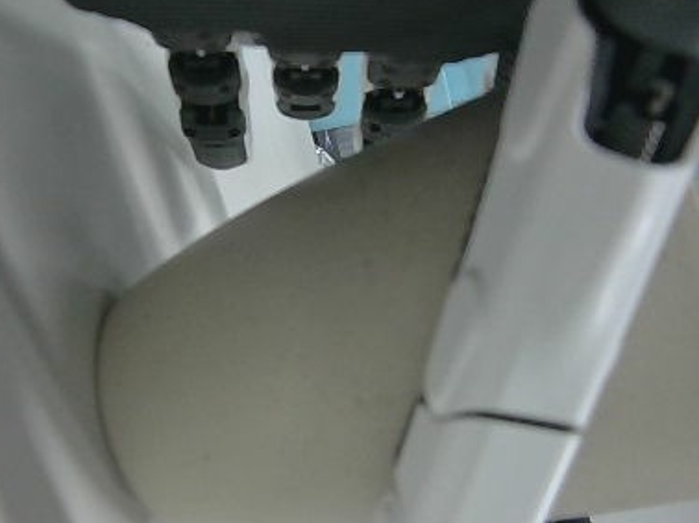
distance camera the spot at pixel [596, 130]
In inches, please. 3 in
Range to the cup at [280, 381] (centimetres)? 13 cm
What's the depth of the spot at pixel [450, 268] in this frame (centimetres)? 12 cm
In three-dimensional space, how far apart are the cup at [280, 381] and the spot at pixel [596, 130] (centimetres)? 6 cm
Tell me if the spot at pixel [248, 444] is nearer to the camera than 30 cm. Yes
